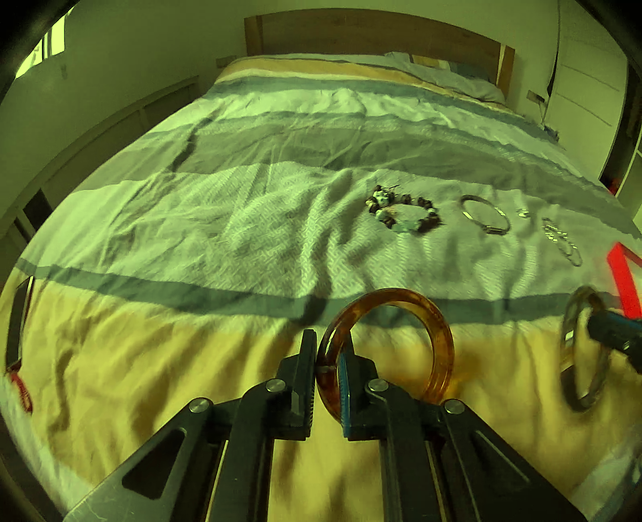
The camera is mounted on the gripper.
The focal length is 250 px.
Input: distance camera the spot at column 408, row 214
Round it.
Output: 9 inches
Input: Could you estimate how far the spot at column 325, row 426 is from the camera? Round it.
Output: 5 inches
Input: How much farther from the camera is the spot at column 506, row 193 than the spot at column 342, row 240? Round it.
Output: 3 inches
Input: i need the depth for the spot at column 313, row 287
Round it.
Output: 7 inches
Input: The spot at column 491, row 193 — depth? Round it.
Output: 10 inches
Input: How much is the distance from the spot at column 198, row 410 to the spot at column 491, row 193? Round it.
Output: 14 inches
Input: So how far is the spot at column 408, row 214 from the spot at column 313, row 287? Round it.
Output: 5 inches
